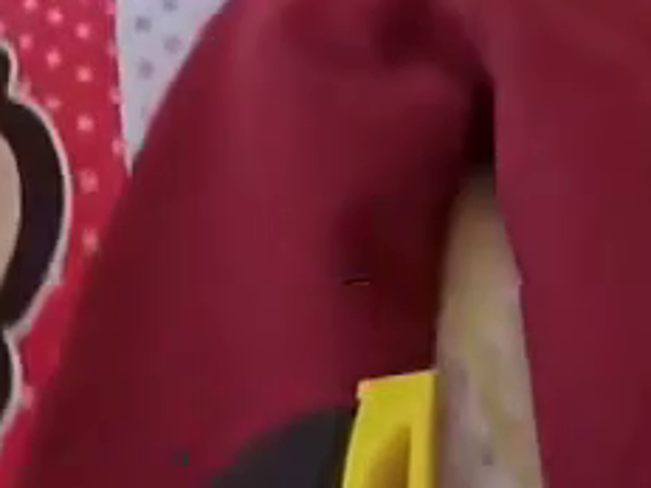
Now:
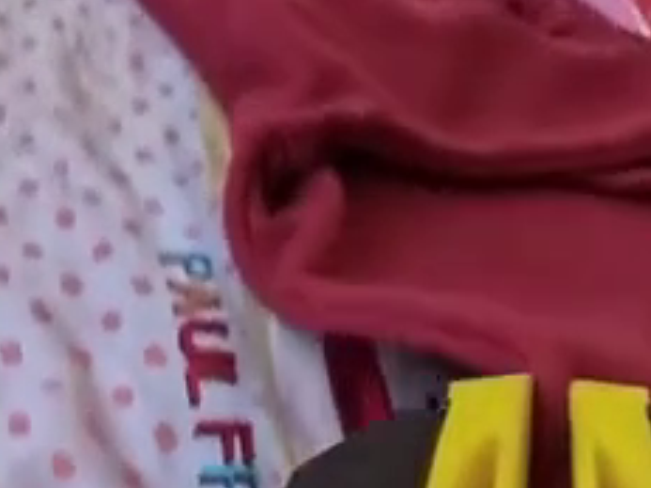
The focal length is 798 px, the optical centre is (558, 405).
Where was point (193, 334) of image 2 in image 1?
out of view
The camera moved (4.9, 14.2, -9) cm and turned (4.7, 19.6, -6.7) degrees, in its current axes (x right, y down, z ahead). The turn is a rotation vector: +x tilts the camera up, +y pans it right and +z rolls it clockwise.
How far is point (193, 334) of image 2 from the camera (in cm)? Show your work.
In image 1: out of view, so can't triangulate
Depth ~ 28.5 cm
